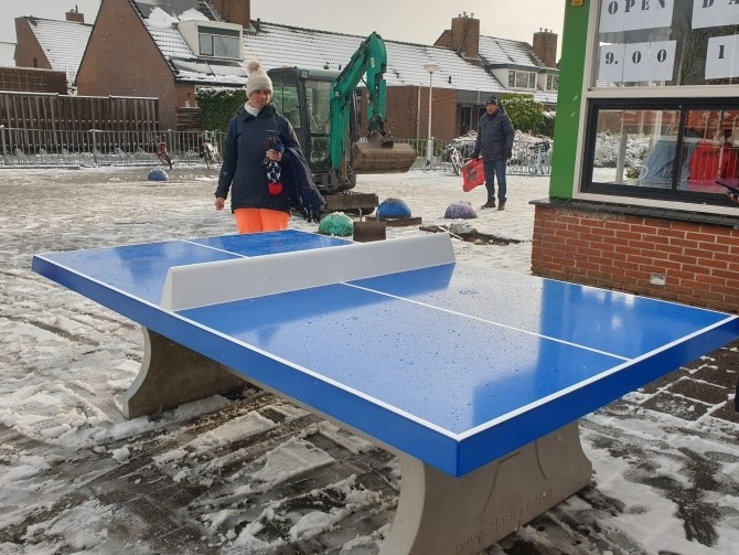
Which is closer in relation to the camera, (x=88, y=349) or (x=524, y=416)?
(x=524, y=416)

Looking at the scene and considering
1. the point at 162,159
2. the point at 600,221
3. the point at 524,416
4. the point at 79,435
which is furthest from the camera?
the point at 162,159

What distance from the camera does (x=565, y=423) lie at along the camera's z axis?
190cm

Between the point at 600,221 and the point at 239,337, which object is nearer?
the point at 239,337

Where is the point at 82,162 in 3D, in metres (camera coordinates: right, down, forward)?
(-10.05, -4.01, 24.34)

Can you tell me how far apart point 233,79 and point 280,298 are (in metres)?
28.0

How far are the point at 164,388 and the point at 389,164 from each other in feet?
29.0

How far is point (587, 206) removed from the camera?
6.44m

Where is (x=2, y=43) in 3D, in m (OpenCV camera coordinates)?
(-24.26, -15.47, 46.32)

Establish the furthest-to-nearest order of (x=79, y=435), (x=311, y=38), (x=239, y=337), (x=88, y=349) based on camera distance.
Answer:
1. (x=311, y=38)
2. (x=88, y=349)
3. (x=79, y=435)
4. (x=239, y=337)

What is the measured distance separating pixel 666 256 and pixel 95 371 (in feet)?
15.5

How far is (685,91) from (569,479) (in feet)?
13.5

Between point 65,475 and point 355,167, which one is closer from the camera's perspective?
point 65,475

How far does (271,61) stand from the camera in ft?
101

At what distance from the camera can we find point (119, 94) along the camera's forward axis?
3175cm

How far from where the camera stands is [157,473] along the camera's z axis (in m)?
3.26

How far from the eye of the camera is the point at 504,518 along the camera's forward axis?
2721 millimetres

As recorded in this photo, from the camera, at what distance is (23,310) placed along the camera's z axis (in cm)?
584

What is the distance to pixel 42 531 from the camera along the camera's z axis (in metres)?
2.78

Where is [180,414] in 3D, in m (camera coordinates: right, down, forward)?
(-1.08, 0.78, 3.93)

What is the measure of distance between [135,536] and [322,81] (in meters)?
10.8

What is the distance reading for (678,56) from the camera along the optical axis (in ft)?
19.3

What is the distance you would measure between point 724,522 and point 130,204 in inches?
482
